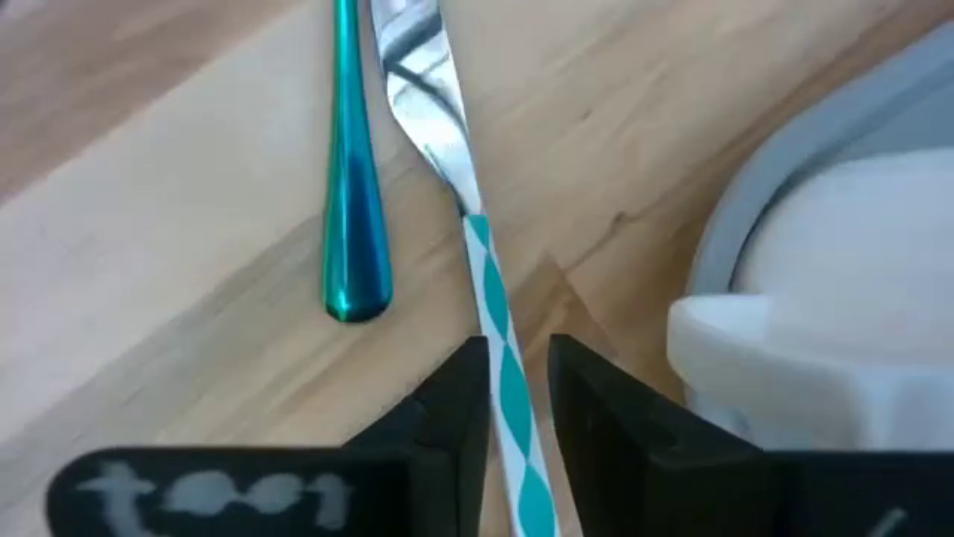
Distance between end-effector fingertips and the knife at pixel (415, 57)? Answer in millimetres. 81 millimetres
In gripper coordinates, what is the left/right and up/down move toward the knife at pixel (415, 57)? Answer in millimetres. 27 millimetres to the left; 65 millimetres up
